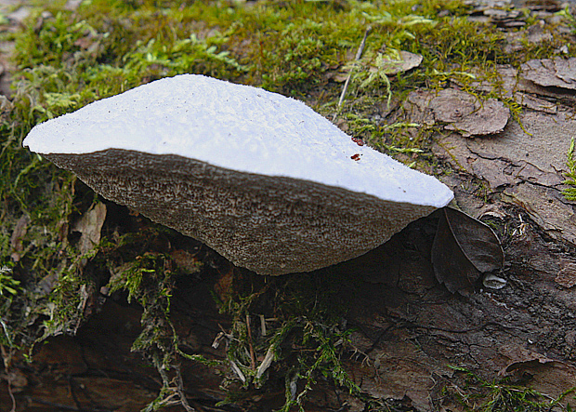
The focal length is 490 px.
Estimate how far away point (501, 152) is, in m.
0.161
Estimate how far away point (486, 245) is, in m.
0.148
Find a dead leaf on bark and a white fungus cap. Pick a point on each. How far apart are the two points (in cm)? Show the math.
Dead leaf on bark: pixel (464, 251), depth: about 15.0 cm
White fungus cap: pixel (235, 138), depth: about 11.5 cm
Gap across the image: about 7.3 cm
Depth gap = 15.0 - 11.5 = 3.5 cm
Distance = sqrt(gap across the image^2 + depth gap^2) = sqrt(7.3^2 + 3.5^2) = 8.1 cm
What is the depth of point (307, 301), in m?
0.171
